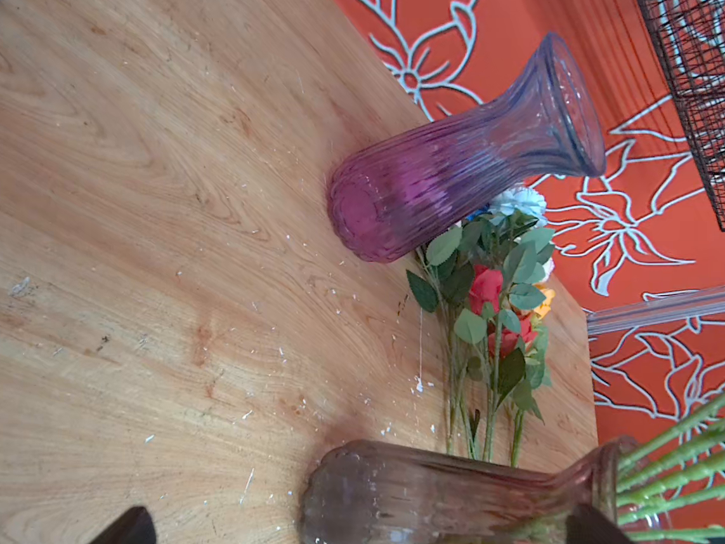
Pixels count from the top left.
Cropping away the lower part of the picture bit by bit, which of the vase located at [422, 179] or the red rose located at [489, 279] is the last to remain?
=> The vase.
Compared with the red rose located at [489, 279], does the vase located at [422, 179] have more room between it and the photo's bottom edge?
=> Yes.
